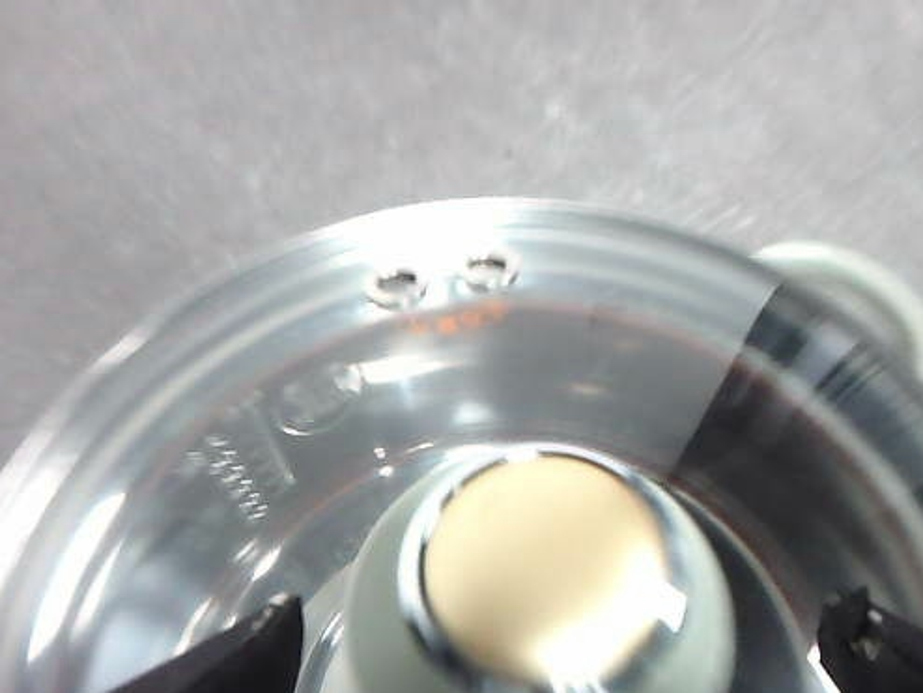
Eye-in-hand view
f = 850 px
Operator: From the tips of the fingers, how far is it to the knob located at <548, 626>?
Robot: 0.4 cm
